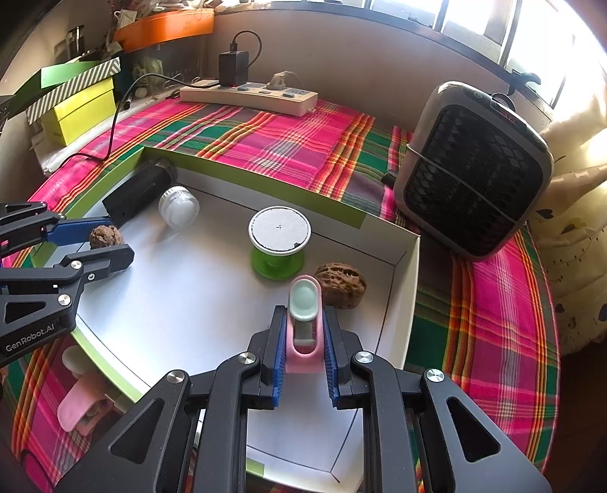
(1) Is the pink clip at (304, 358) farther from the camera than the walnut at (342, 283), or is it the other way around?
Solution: the walnut
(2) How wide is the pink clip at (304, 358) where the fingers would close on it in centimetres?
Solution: 1.7 cm
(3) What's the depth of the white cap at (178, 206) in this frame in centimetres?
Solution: 13.9 cm
